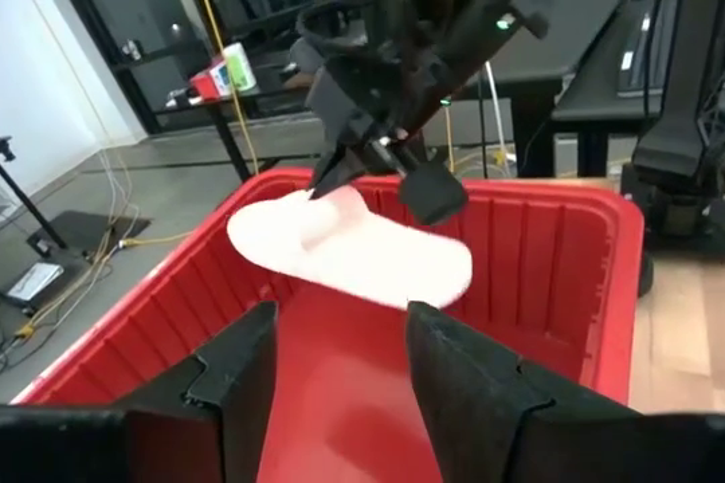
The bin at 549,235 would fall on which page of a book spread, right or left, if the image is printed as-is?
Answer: right
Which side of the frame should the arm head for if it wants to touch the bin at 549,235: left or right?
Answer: right
